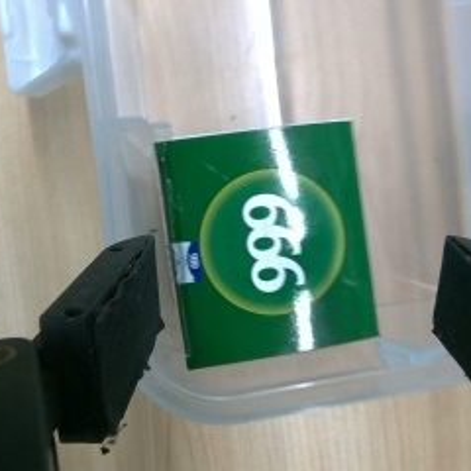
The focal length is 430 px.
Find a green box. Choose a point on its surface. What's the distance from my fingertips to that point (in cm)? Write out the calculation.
Where the fingertips would meet: pixel (293, 268), depth ≈ 11.2 cm
Green box: pixel (260, 185), depth ≈ 15.8 cm
Forward = object depth − fingertip depth = 15.8 − 11.2 = 4.6 cm
Right of the fingertips ≈ -0.9 cm
Down from the fingertips ≈ -2.7 cm
Straight-line distance = √(forward² + right² + down²) = √(4.6² + (-0.9)² + (-2.7)²) = 5.4 cm
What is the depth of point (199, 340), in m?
0.157
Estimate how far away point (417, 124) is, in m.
0.249
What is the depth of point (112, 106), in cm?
14.0
